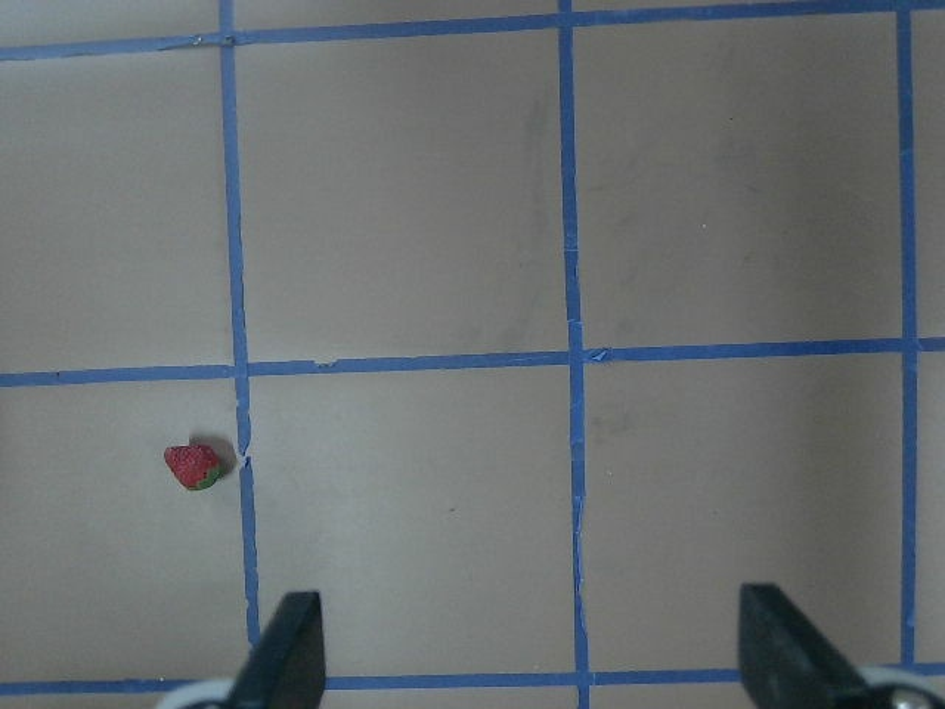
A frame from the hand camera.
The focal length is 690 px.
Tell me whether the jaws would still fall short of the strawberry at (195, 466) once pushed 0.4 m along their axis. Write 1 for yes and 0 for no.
0

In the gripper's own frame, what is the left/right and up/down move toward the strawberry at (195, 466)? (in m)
0.210 m left, 0.051 m down

